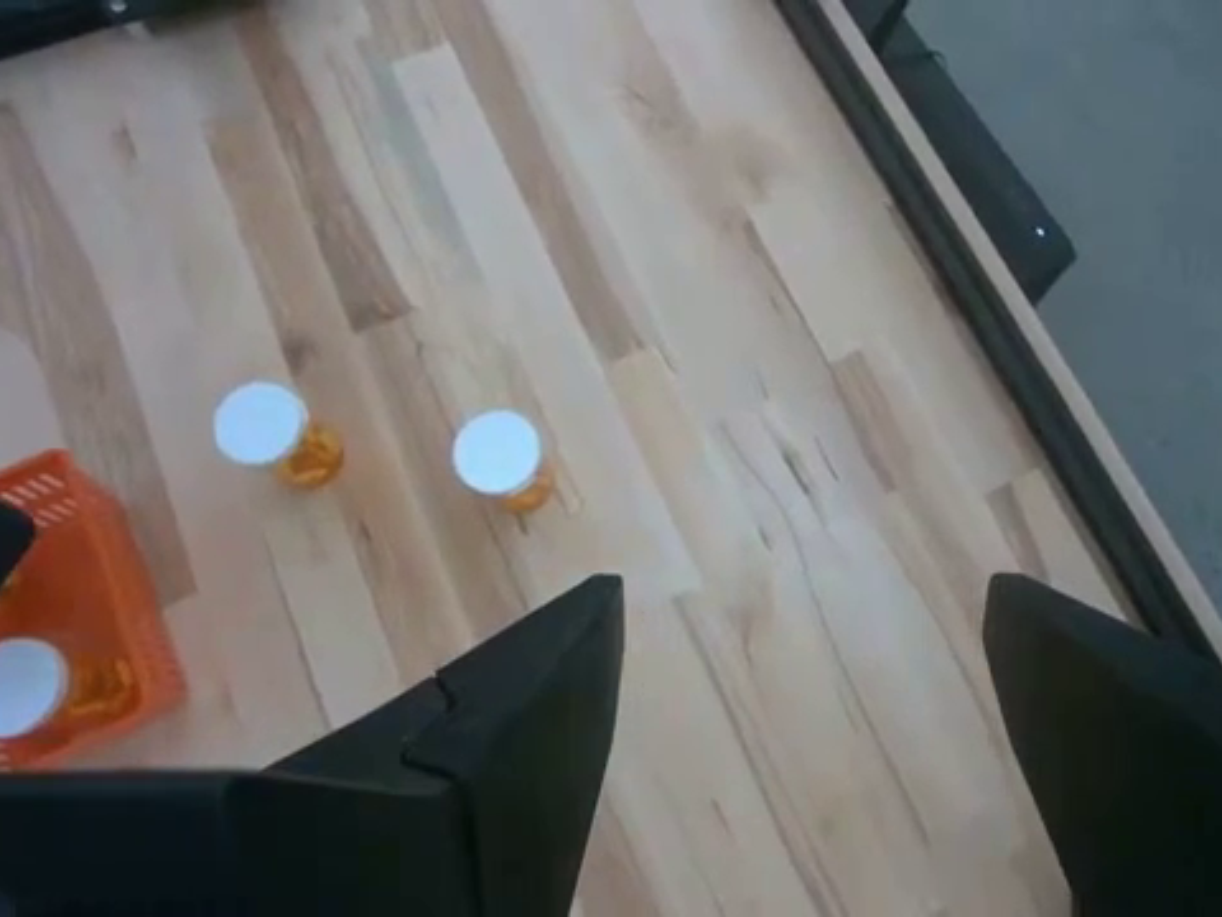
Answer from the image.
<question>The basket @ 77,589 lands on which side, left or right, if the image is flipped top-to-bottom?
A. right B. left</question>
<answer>B</answer>
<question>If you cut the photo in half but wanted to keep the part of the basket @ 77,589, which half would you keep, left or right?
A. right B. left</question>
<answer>B</answer>
